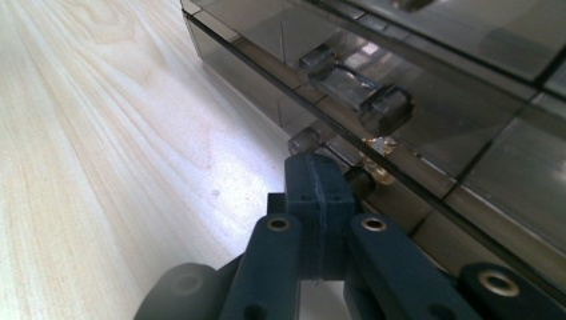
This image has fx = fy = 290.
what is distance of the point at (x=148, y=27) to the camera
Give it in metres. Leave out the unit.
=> 0.20
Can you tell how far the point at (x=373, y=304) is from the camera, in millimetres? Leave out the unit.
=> 63
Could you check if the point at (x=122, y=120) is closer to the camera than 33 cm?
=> Yes.
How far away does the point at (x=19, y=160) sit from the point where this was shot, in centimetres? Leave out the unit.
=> 15
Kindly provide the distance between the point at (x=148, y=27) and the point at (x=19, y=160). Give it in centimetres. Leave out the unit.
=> 12
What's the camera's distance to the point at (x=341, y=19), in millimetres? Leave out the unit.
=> 75
